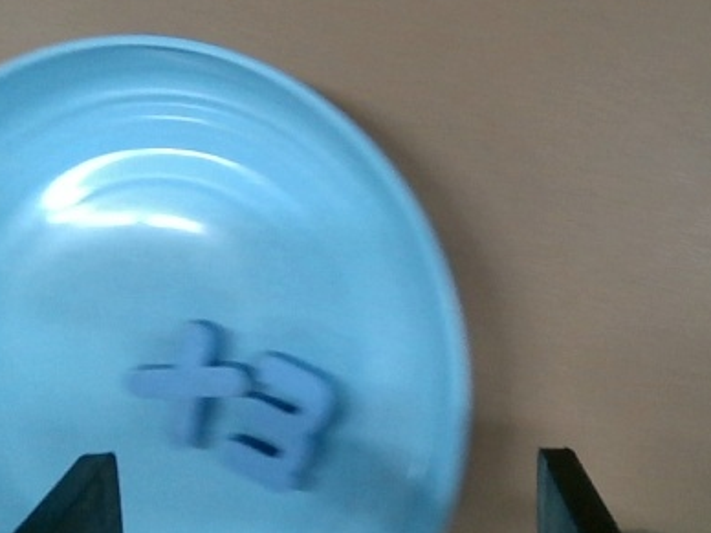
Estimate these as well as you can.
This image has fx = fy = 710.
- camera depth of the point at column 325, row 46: 22.9 cm
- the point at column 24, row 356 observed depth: 24.3 cm
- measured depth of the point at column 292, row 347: 22.6 cm
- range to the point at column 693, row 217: 21.0 cm
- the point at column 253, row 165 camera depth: 22.3 cm
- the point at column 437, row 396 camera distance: 21.2 cm
